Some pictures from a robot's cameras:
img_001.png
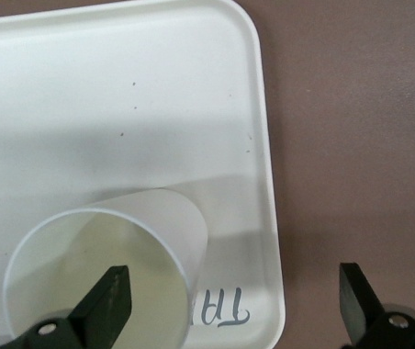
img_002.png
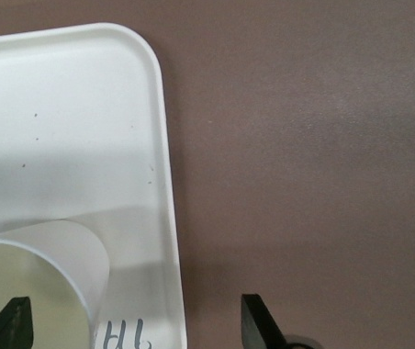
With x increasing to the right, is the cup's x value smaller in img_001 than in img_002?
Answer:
no
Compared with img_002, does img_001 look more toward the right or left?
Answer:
left
